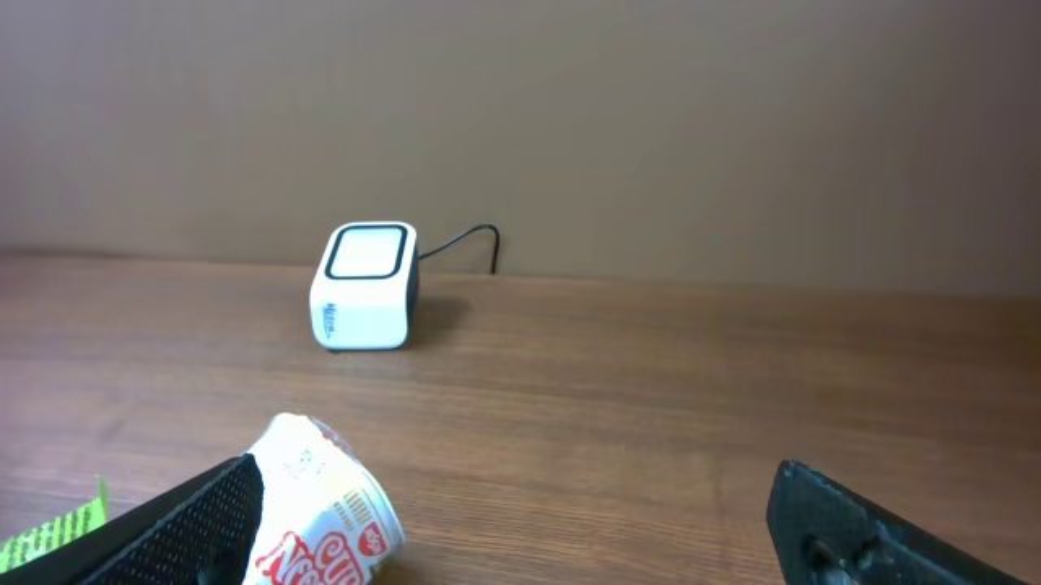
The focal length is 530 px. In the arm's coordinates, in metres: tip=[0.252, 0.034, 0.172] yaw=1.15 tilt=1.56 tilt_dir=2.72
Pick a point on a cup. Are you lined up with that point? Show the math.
Cup: at (326, 520)
Where the gripper would land if it went straight down: below the image
Gap right in the image: about -0.085 m
Gap up in the image: about 0.090 m
Image right, in the arm's axes = (cos(yaw), sin(yaw)) = (cos(1.15), sin(1.15)) = (0.408, 0.913)
Image up, in the arm's axes = (-sin(yaw), cos(yaw)) = (-0.913, 0.408)
Move = gap right * image right + gap up * image up = -0.085 * (0.408, 0.913) + 0.090 * (-0.913, 0.408) = (-0.117, -0.041) m
Target = tip + move = (0.252, 0.034) + (-0.117, -0.041) = (0.135, -0.007) m
Distance to move = sqrt((-0.117)^2 + (-0.041)^2) = 0.124 m
Lined up (within 0.02 m)? 0.124 >= 0.02, so no
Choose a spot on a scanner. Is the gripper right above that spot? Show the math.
Scanner: at (365, 285)
Where the gripper would land if it went straight down: below the image
Gap right in the image: about -0.144 m
Gap up in the image: about 0.364 m
Image right, in the arm's axes = (cos(yaw), sin(yaw)) = (cos(1.15), sin(1.15)) = (0.408, 0.913)
Image up, in the arm's axes = (-sin(yaw), cos(yaw)) = (-0.913, 0.408)
Move = gap right * image right + gap up * image up = -0.144 * (0.408, 0.913) + 0.364 * (-0.913, 0.408) = (-0.391, 0.017) m
Target = tip + move = (0.252, 0.034) + (-0.391, 0.017) = (-0.139, 0.051) m
Distance to move = sqrt((-0.391)^2 + 0.017^2) = 0.391 m
Lined up (within 0.02 m)? 0.391 >= 0.02, so no
